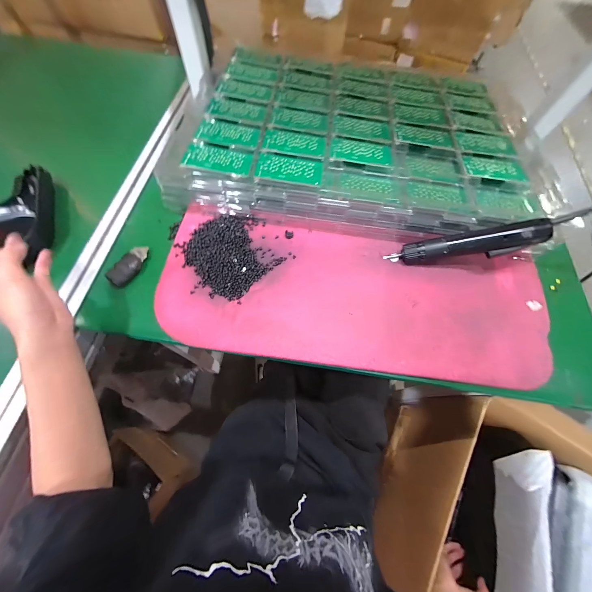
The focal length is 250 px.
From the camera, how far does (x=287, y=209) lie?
0.42 m

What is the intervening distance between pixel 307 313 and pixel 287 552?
0.27m

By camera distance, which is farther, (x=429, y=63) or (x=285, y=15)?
(x=429, y=63)

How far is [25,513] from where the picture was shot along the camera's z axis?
35.9 cm

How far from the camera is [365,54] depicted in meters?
1.59

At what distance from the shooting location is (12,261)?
26.7 centimetres

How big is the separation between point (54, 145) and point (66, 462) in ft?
3.37

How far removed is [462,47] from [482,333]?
2.18 metres

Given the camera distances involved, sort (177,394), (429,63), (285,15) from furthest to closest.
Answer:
(429,63)
(177,394)
(285,15)

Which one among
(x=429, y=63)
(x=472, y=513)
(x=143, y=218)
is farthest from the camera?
(x=429, y=63)

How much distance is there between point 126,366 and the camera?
0.91 metres

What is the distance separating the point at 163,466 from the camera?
79.4 cm

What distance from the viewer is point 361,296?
400 mm

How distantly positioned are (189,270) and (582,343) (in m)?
0.62

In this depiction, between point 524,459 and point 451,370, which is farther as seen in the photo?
point 524,459

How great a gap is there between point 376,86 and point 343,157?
0.807 feet

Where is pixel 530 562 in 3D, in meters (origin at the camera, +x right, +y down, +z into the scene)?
(0.463, 0.528, 0.500)

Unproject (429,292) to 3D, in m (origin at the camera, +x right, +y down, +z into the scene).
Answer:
(0.216, -0.006, 0.409)

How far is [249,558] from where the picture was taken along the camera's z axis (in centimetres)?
23.0

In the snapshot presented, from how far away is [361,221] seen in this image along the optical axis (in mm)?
431

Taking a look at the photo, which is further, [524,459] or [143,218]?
[524,459]

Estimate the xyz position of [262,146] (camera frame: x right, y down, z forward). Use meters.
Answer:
(-0.057, -0.253, 0.428)

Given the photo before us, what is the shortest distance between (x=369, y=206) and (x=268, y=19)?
0.88 m
